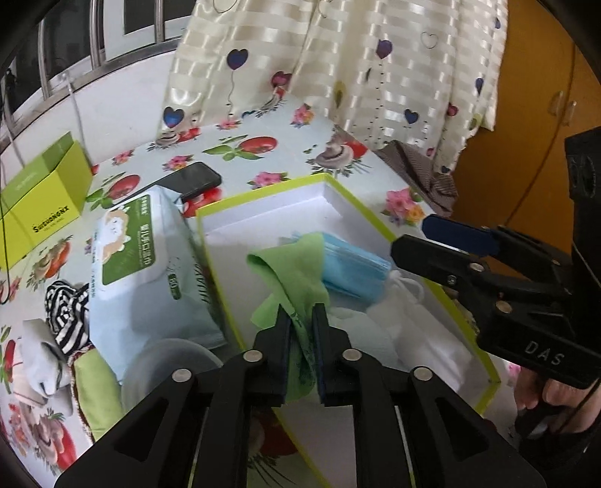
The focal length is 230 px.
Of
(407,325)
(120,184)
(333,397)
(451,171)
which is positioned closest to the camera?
(333,397)

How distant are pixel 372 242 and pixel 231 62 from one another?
39.1cm

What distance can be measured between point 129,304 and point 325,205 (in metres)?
0.223

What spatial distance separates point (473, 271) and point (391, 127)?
27.02 inches

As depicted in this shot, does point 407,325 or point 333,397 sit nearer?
point 333,397

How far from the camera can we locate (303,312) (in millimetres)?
113

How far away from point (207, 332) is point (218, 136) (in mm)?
394

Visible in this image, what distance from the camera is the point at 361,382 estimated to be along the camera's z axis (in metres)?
0.064

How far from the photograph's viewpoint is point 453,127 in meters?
0.555

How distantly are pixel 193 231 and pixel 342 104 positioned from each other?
0.445 metres

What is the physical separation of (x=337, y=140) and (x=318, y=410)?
34.2cm

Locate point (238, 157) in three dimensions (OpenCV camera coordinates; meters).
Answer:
(-0.096, -0.151, 0.338)

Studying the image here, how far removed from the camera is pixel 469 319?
0.491 feet

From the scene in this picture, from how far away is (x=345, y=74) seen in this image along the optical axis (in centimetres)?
40.3

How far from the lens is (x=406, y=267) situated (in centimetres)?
11.3

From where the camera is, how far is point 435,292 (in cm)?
16.8

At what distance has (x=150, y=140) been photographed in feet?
1.241

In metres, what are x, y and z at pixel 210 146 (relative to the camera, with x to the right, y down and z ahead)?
(-0.160, -0.193, 0.367)

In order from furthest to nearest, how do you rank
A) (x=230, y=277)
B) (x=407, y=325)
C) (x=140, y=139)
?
(x=140, y=139) → (x=230, y=277) → (x=407, y=325)

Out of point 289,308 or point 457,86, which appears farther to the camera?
point 457,86

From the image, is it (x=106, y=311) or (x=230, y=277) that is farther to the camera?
(x=230, y=277)

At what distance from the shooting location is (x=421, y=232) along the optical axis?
0.787 feet

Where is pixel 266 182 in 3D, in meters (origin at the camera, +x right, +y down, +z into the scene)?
(-0.042, -0.093, 0.295)
